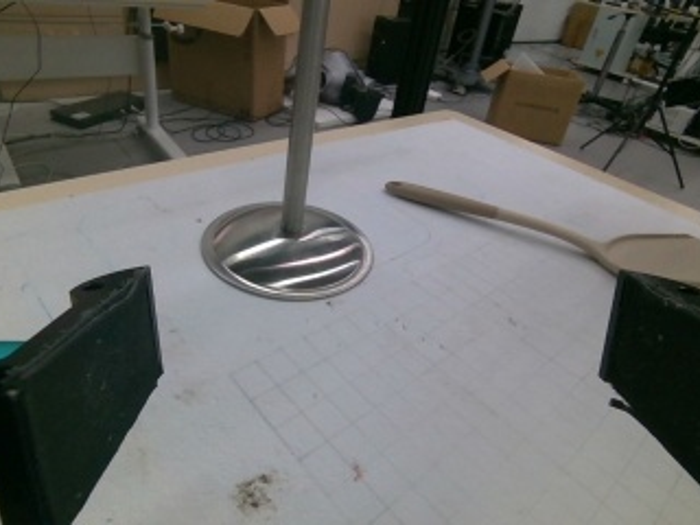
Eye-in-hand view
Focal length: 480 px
**Question:** distance camera the spot at pixel (x=82, y=20)
**Answer:** Maybe 1.99 metres.

**Question:** What's the camera's distance to the spot at pixel (x=132, y=31)?
**Answer:** It's roughly 2.03 metres from the lens.

**Question:** What's the camera's distance to the spot at pixel (x=217, y=42)?
**Answer:** 2.24 metres from the camera.

**Question:** How far is the spot at pixel (x=82, y=20) to the spot at pixel (x=526, y=136)?
**Answer:** Best guess: 2.25 metres.

**Question:** If I drew a straight line from the spot at pixel (x=132, y=31) to the spot at pixel (x=101, y=92), how long would it be?
**Answer:** ~0.39 metres

**Question:** From this vantage point, how far off is the spot at pixel (x=526, y=136)?
**Answer:** 2.64 metres.

**Question:** Depth-wise, how much farther is the spot at pixel (x=593, y=99) than the spot at pixel (x=101, y=92)?
**Answer:** My estimate is 1.19 metres.

**Question:** How far is the spot at pixel (x=593, y=99) to the spot at pixel (x=217, y=42)?
**Answer:** About 2.68 metres.

